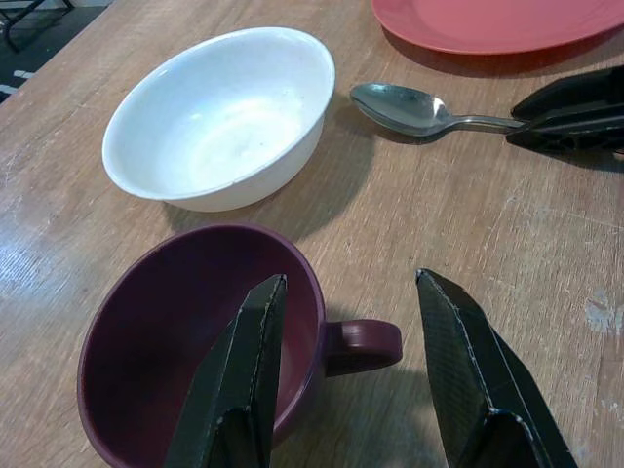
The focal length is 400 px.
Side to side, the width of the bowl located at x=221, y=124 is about fourteen centimetres.
